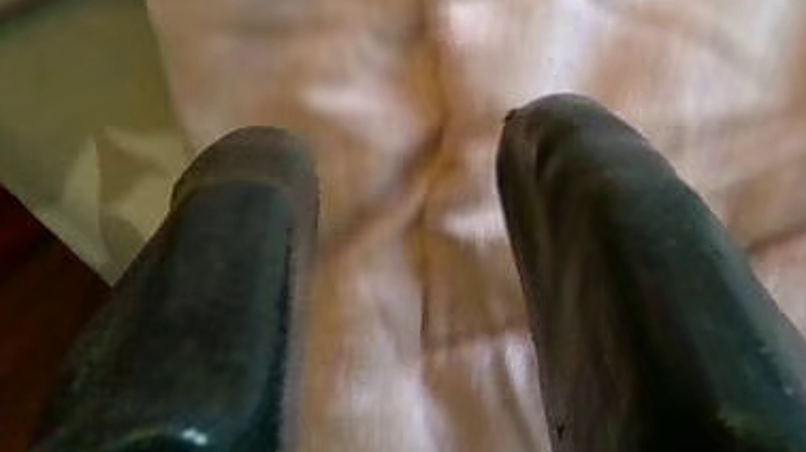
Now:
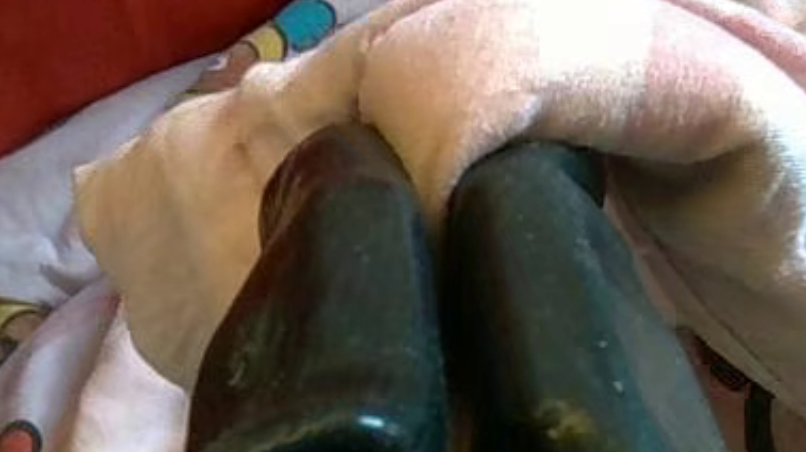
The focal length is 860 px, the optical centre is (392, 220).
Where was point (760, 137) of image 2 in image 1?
moved
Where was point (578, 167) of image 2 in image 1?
on the gripper
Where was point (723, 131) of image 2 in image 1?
moved
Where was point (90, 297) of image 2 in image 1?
out of view
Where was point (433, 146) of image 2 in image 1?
moved
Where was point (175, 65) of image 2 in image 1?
out of view
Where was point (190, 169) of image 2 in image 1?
moved
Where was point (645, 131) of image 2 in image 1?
moved
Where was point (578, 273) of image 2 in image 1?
on the gripper
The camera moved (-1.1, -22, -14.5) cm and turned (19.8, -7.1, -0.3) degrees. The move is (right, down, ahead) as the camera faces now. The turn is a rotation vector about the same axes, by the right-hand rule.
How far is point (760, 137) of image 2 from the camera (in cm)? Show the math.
In image 1: it moved, so can't triangulate
Depth by eye: about 8.4 cm
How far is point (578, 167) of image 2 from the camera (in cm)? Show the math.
In image 1: it moves with the camera, so can't triangulate
Depth by eye: about 7.6 cm
